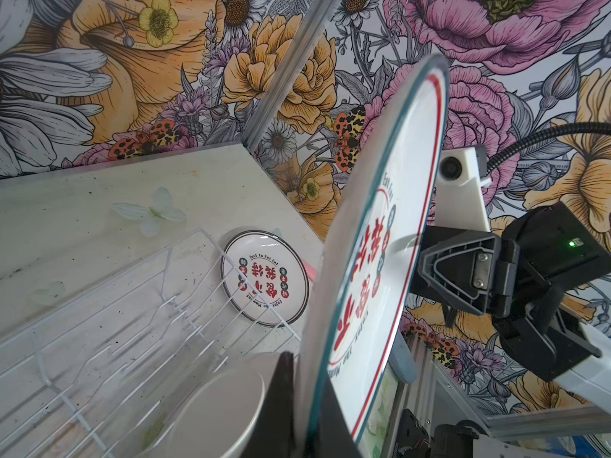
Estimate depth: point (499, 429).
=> 27.8 in
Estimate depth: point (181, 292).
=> 16.9 in
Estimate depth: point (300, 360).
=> 2.8 in
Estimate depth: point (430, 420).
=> 23.8 in
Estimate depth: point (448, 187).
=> 9.9 in
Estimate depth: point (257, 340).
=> 18.1 in
